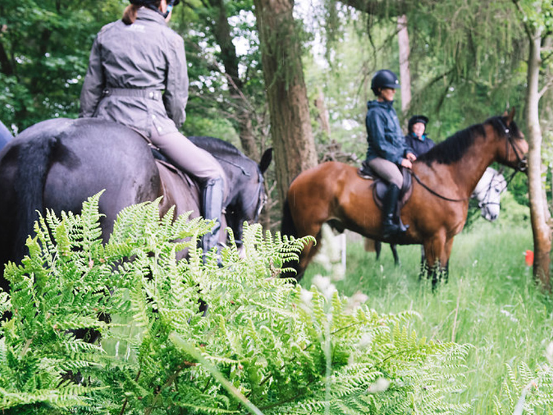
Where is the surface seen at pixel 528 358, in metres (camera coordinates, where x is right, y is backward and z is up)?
(1.50, -2.81, -0.90)

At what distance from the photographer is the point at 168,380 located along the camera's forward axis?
1.84 ft

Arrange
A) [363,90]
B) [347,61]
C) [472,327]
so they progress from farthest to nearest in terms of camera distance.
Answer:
[347,61], [363,90], [472,327]

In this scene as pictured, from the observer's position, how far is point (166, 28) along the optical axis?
3.42m

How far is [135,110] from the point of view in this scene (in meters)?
3.34

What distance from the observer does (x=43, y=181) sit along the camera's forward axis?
2369 millimetres

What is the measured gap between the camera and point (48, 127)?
2.46m

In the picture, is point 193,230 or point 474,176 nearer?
point 193,230

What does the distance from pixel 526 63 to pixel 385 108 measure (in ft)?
6.75

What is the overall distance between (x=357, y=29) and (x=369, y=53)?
634 millimetres

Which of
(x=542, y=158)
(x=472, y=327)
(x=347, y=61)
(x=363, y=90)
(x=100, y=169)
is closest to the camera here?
(x=100, y=169)

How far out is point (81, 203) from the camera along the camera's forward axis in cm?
241

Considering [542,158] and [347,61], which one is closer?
[542,158]

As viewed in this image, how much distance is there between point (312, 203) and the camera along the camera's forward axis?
6257 mm

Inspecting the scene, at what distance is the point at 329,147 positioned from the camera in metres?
10.9

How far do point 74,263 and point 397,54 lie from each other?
2135 centimetres

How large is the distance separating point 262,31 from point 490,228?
451 inches

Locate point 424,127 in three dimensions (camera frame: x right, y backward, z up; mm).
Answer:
(2652, -8539, 1427)

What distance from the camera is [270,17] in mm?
6754

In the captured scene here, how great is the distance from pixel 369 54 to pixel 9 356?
24.5 ft

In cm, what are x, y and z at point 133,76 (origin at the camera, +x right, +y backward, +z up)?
(-96, -333, 88)

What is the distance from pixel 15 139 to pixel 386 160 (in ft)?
15.2

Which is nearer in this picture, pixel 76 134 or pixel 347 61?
pixel 76 134
